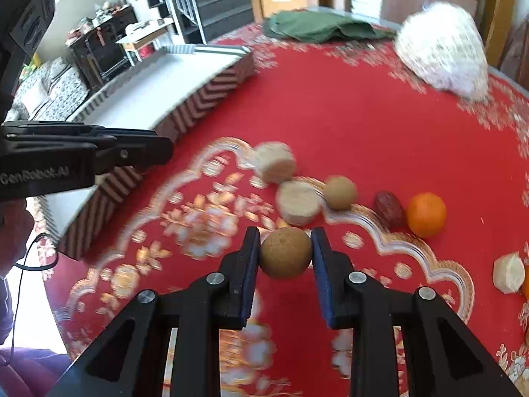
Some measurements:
the pale fruit chunk at pixel (298,203) how wide
(Unit: cm)

I'd estimate 3 cm.

How far from the camera would you say the pale fruit chunk at pixel (298,203) is in cm?

Roughly 16 cm from the viewpoint.

What's the as-the-crow-flies distance from the brown round fruit at pixel (286,253) to the pale fruit chunk at pixel (298,203) in cm?

Estimated: 6 cm.

Which is nearer in depth, the brown round fruit at pixel (286,253) or the orange at pixel (425,211)?

That's the brown round fruit.

